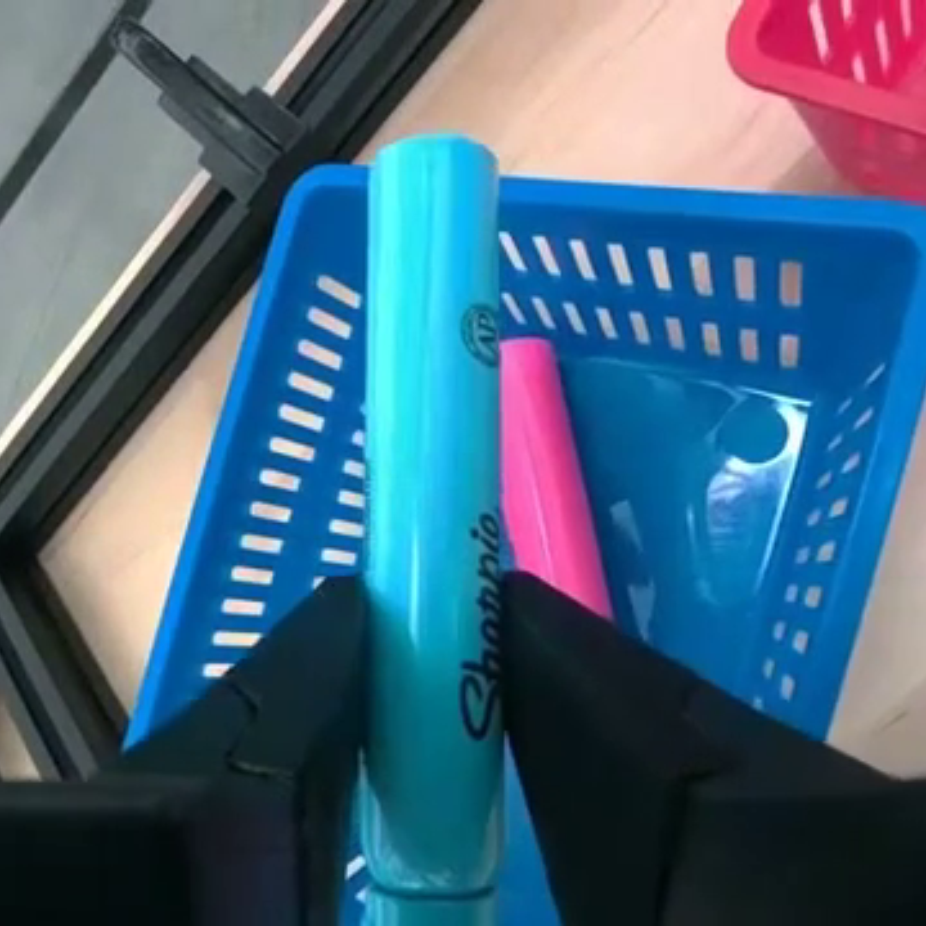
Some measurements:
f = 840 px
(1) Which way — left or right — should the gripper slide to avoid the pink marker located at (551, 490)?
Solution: left
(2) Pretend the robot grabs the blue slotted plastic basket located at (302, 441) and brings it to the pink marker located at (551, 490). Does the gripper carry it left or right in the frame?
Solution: right
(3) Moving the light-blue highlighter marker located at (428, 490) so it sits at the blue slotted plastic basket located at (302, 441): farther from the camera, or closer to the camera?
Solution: farther
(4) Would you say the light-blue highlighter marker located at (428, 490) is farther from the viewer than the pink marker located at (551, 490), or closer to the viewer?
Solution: closer
